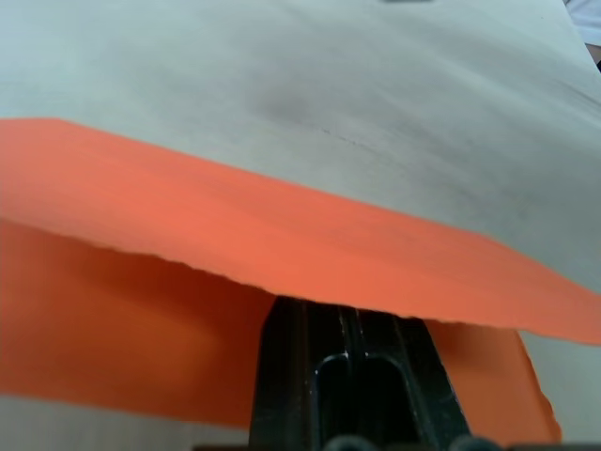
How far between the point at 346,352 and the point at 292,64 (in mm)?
135

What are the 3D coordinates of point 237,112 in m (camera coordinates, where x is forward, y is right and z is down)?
(0.132, -0.023, -0.040)

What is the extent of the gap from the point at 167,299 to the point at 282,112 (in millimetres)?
84

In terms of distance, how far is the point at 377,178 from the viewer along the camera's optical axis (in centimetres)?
13.5

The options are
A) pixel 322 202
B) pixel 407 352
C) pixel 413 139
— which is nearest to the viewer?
pixel 407 352

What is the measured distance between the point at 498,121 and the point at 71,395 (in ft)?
0.656

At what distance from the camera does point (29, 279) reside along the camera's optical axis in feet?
0.278

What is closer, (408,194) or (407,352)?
(407,352)

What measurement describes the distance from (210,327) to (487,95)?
0.624 ft

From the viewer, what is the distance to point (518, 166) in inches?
6.34

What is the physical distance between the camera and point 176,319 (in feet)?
0.276

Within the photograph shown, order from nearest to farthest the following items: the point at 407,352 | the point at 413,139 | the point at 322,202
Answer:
the point at 407,352
the point at 322,202
the point at 413,139

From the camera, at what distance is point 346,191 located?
0.124 meters

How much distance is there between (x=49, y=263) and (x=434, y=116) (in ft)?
0.519

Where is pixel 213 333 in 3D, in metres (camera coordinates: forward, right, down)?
(0.082, -0.019, 0.024)

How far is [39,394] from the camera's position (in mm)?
75

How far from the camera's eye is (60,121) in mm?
107

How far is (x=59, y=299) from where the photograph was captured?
3.33 inches

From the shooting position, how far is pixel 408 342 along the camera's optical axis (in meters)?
0.064

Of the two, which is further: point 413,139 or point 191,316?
point 413,139

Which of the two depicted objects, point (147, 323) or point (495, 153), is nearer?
point (147, 323)

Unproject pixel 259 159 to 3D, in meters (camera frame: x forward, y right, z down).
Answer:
(0.121, -0.013, -0.021)
